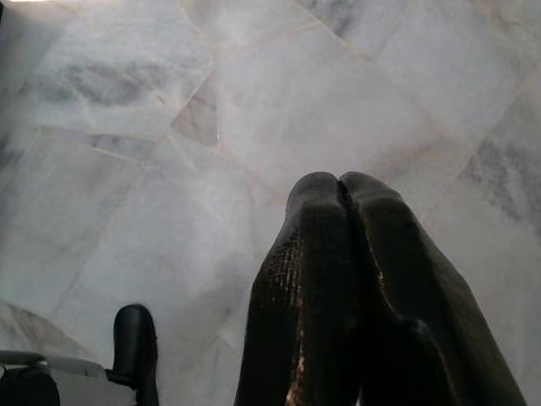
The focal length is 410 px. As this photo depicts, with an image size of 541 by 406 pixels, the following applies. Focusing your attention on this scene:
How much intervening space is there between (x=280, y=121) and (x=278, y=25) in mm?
192

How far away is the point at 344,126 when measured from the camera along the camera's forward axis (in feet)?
2.36

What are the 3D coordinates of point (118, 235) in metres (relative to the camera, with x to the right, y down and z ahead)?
(-0.279, 0.059, 0.750)

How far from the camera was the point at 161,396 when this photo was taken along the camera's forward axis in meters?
0.70

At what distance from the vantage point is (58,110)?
81.7 cm

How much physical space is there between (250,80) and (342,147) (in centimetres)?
21.6

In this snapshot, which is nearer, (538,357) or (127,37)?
(538,357)

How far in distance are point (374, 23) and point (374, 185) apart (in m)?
0.75

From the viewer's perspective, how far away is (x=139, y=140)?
772 millimetres

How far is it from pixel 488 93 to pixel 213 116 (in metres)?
0.51

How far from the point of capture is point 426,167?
713 mm

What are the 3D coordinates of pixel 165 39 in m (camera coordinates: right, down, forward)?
(-0.210, -0.326, 0.794)

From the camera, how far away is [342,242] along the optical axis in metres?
0.07

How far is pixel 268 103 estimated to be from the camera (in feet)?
2.44

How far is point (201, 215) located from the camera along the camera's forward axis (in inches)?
28.78

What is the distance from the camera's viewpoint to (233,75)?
76.1 cm

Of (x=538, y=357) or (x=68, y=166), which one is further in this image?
(x=68, y=166)

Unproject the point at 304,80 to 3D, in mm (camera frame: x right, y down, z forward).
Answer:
(63, -227, 740)

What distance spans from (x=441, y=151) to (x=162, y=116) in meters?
0.52

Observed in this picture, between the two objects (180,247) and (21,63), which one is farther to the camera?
(21,63)

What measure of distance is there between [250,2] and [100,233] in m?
0.53
